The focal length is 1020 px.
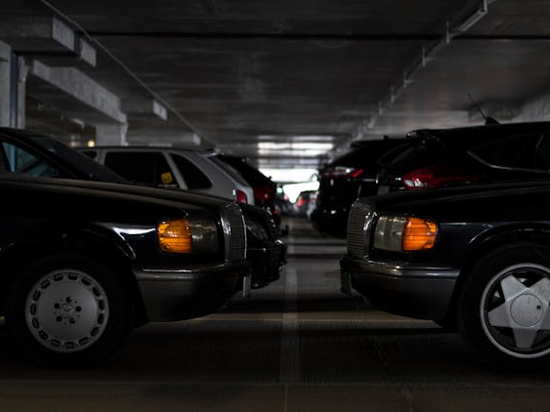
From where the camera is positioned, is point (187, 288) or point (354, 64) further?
point (354, 64)

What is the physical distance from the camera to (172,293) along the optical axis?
583cm

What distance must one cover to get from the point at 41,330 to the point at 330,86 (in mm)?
26090

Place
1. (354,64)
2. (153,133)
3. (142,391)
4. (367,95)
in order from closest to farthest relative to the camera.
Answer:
(142,391) < (354,64) < (367,95) < (153,133)

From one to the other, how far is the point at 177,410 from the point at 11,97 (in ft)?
62.9

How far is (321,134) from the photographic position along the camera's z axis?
163ft

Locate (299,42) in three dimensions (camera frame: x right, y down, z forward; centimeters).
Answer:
(55, -371, 2317)

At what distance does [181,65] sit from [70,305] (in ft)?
72.3

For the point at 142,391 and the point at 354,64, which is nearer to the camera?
the point at 142,391

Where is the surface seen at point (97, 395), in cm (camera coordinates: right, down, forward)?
(-90, 96, 520)

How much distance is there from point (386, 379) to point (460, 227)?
0.98 meters

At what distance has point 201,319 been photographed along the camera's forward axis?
819 centimetres

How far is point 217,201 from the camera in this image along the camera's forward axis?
6567 millimetres

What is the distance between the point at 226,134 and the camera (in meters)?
50.6

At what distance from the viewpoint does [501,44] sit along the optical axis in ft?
77.9

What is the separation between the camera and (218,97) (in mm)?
34615

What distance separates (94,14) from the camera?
20396 millimetres

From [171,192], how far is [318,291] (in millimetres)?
4176

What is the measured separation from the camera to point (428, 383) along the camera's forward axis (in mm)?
5547

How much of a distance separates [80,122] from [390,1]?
87.2 ft

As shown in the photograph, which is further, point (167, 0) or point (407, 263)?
point (167, 0)

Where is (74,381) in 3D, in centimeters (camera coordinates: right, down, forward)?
(-109, 95, 556)

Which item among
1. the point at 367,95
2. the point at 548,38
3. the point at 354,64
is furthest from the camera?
the point at 367,95
